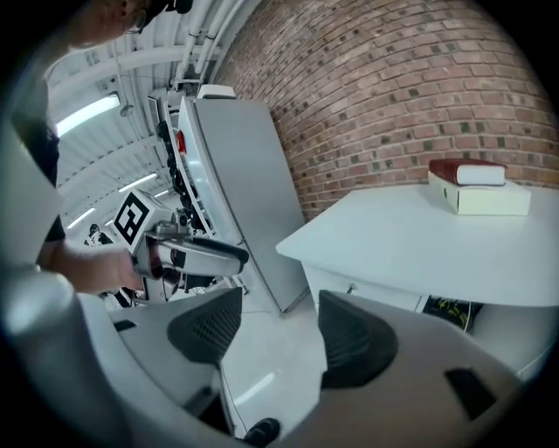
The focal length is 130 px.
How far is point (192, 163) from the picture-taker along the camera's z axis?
66.1cm

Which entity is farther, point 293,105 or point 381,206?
point 293,105

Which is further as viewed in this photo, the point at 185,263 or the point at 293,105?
the point at 293,105

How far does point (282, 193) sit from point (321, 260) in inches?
26.67

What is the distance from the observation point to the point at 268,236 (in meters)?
0.81

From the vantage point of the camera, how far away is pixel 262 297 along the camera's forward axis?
35.28 inches

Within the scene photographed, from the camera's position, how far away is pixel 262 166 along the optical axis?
75.9 cm

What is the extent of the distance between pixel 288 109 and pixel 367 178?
0.68 meters

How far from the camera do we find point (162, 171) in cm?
351.2

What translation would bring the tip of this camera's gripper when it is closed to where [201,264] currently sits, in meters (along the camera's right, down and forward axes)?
(-0.082, -0.007, 0.024)

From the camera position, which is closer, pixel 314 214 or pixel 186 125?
pixel 186 125

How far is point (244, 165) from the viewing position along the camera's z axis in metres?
0.68

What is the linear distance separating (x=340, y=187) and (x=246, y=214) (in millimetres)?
577

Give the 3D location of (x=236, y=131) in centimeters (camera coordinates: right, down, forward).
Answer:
(-25.3, -52.1, 63.4)

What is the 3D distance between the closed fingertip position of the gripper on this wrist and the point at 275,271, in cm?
78.8

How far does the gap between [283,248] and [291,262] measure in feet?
2.10

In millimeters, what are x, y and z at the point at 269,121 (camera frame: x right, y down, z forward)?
(-80, -705, 769)

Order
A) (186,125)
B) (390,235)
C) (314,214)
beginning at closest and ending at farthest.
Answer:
(390,235) < (186,125) < (314,214)

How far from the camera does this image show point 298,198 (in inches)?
41.11

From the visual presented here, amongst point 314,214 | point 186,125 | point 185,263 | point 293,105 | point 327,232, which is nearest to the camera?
point 185,263

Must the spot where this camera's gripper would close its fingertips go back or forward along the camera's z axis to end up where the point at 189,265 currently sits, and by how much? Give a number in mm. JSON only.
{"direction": "forward", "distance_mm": 21}

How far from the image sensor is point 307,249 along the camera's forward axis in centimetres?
30.3

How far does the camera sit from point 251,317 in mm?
949

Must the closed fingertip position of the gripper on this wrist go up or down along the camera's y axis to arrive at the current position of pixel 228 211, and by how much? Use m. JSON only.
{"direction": "up", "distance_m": 0.116}

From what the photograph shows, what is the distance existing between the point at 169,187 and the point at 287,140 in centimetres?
621.7

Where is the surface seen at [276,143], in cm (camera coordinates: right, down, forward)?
(-3.1, -54.3, 81.5)

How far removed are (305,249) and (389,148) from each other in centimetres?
62.8
